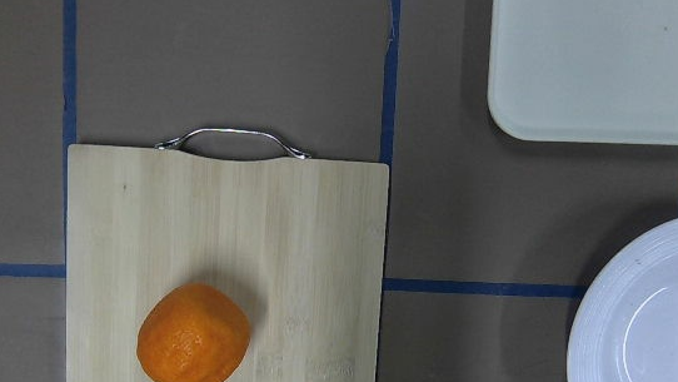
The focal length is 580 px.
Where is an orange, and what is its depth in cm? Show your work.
Location: (193, 337)
Edges: (153, 380), (232, 301)
Apparent span = sqrt((232 - 153)**2 + (380 - 301)**2) = 112 px
Real span ~ 7.6 cm
Depth = focal length * real span / apparent span = 580 * 7.6 / 112 = 39.4 cm
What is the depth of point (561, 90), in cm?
44.7
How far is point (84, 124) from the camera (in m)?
0.45
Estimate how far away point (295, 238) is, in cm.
45.4
